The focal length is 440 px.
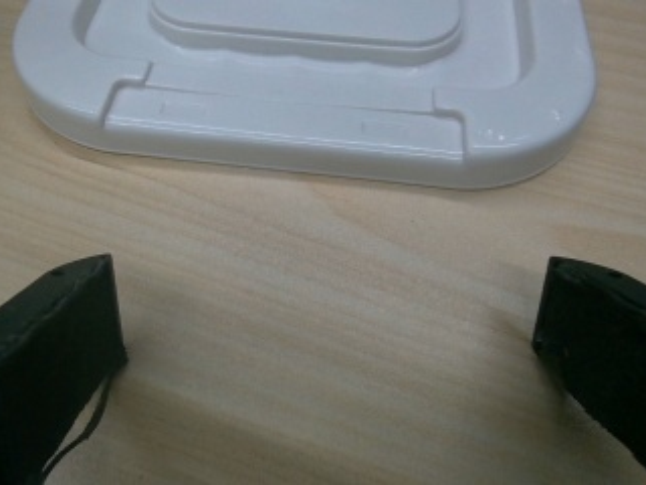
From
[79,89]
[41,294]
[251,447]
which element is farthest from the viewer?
[79,89]

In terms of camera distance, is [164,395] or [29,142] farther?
[29,142]

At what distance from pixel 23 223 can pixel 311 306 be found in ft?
0.253

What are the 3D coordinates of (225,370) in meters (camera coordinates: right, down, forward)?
(-0.021, 0.028, 0.094)

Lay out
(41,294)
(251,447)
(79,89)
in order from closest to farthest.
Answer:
(41,294) → (251,447) → (79,89)

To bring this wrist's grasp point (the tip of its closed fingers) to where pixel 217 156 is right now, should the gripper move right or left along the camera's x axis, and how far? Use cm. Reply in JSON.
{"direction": "left", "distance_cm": 2.8}

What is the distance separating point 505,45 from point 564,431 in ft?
0.359

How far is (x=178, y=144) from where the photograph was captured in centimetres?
11.4

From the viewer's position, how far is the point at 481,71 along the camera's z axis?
0.438 feet

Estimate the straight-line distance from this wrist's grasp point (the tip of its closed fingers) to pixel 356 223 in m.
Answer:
0.014

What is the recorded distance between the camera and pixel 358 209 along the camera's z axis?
0.115 meters

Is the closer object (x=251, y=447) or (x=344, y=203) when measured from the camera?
(x=251, y=447)

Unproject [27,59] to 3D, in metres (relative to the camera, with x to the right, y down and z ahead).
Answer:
(-0.082, -0.051, 0.114)

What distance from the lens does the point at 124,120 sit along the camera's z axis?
110 millimetres

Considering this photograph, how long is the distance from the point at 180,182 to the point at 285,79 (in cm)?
4.3

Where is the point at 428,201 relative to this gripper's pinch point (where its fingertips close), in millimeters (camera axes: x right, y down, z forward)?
(28, -17, 5)

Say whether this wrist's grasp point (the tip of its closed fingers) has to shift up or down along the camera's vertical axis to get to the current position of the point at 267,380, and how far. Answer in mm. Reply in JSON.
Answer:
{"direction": "down", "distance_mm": 23}

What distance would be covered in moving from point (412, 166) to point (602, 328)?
57 millimetres

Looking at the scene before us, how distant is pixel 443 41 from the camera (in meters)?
0.132

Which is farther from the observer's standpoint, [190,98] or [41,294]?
[190,98]

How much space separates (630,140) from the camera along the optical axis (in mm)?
132

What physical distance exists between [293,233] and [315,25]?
6.5 centimetres

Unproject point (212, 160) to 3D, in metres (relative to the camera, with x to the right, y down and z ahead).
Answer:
(-0.030, -0.022, 0.118)

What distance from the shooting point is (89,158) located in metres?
0.117

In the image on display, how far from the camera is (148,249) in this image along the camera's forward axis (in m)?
0.106

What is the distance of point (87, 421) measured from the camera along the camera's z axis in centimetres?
8.7
